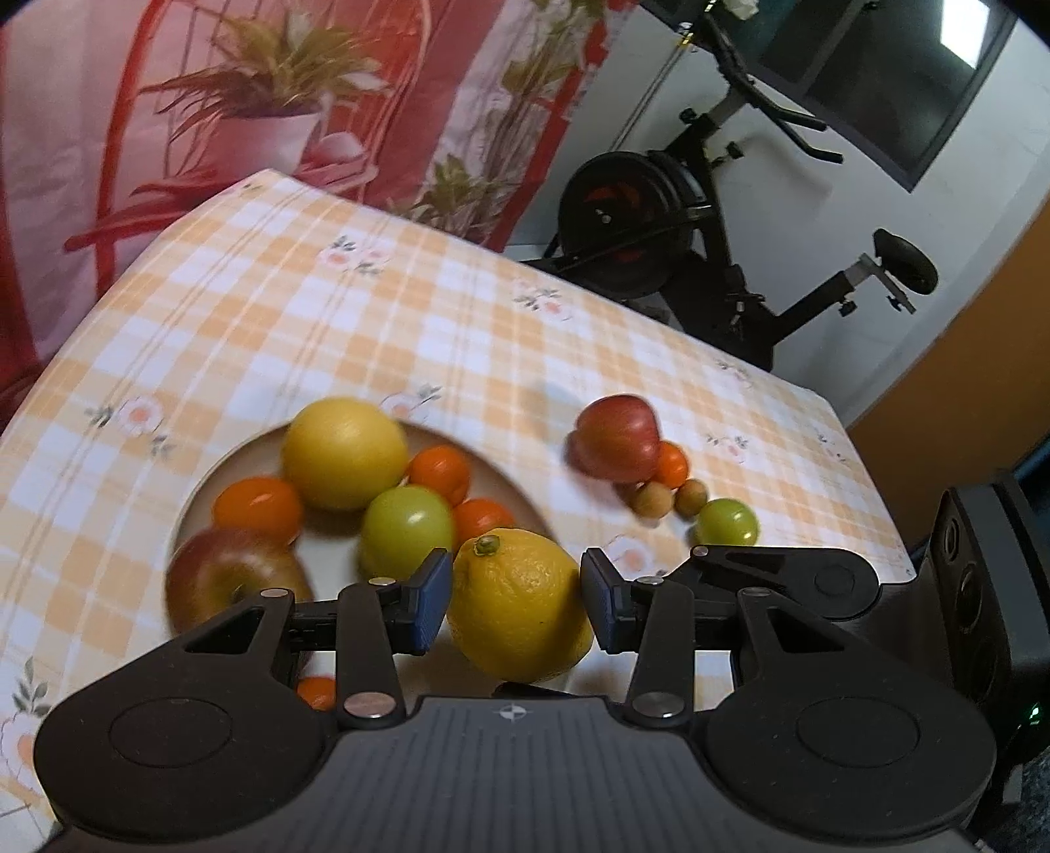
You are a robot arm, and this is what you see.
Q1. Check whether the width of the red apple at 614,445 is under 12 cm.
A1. Yes

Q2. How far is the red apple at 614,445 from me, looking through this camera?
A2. Approximately 30.8 cm

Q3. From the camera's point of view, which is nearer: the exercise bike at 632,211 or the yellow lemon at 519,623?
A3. The yellow lemon

